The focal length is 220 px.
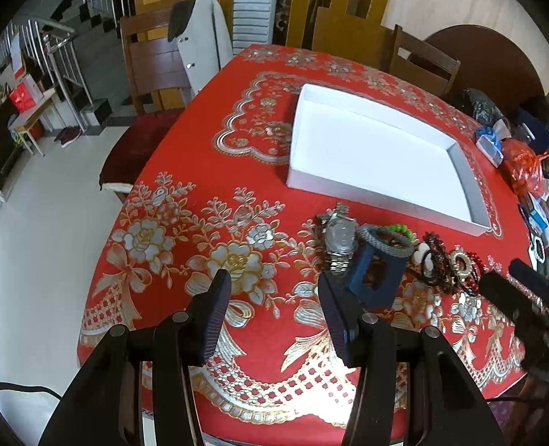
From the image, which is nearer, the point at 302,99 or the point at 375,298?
the point at 375,298

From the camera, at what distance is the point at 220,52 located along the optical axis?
2.109 ft

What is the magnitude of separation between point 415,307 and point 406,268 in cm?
4.7

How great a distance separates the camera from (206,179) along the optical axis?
24.6 cm

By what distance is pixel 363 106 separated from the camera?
0.33 metres

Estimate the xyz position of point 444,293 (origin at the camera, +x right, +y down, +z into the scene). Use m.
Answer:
(0.213, 0.088, 0.204)

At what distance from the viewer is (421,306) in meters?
0.20

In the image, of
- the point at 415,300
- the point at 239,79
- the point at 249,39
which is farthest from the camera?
the point at 249,39

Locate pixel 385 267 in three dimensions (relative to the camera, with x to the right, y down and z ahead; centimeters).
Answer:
(10.7, 4.2, 19.1)

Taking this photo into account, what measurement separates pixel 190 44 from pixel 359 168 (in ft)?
2.66

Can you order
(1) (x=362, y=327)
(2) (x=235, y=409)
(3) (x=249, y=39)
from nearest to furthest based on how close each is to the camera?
(1) (x=362, y=327)
(2) (x=235, y=409)
(3) (x=249, y=39)

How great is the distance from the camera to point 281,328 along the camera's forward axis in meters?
0.18

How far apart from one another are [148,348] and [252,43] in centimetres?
124.4

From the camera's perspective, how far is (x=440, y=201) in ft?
0.89

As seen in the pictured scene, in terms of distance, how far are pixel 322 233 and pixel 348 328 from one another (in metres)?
0.16

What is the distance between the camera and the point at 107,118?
1429 millimetres

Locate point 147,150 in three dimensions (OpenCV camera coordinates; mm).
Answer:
(-453, -260, 665)

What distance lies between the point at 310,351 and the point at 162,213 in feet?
0.67

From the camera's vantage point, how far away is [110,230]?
0.97 m

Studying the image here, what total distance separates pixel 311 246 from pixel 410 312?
0.448 ft

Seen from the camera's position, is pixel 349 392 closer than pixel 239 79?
Yes

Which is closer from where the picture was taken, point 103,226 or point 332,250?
point 332,250

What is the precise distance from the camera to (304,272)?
0.21 meters
